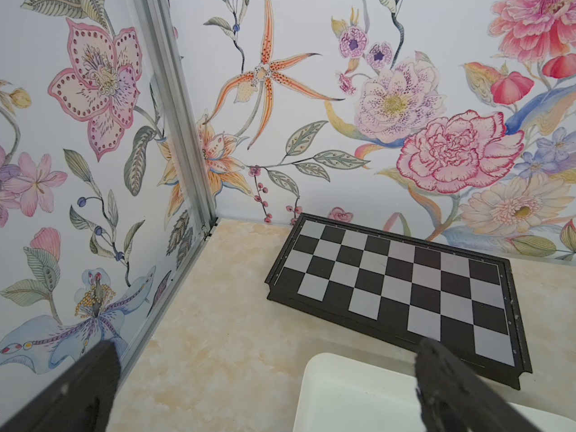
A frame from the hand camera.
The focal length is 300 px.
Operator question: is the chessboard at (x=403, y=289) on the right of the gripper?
Yes

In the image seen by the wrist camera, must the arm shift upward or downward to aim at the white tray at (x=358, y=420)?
Down

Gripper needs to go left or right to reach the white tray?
Right

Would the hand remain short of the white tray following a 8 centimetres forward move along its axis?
Yes

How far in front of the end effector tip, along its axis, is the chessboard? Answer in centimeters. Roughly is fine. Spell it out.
Twenty-five centimetres

